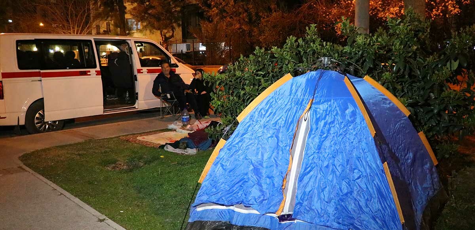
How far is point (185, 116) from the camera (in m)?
10.164
